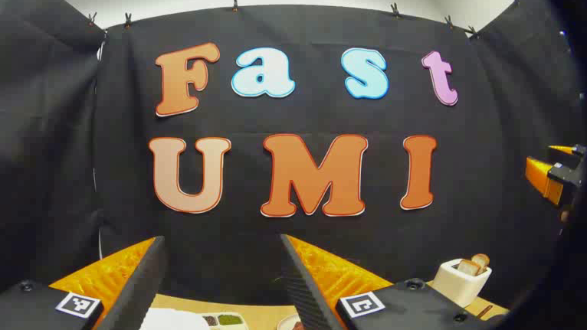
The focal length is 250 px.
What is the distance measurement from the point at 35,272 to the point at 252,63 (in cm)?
120.1

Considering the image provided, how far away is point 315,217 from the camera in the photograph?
0.807 meters

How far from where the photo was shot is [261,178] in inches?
31.69

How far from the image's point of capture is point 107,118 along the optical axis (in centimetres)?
80.5

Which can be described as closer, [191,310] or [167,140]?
[191,310]

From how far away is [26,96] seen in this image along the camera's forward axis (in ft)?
1.303

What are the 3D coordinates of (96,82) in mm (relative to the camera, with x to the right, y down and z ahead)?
(-878, -426, 790)

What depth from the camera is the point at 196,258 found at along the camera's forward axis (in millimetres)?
800

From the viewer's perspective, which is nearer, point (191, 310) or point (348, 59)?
point (191, 310)

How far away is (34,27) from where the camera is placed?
0.342 m

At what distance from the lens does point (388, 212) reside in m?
0.816

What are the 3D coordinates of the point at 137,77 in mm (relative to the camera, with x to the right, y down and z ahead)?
(-649, -425, 826)

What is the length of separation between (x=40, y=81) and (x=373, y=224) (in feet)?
4.339

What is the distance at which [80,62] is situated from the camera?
65.7 cm

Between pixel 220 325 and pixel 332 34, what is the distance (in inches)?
48.84

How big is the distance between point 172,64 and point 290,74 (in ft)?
1.622
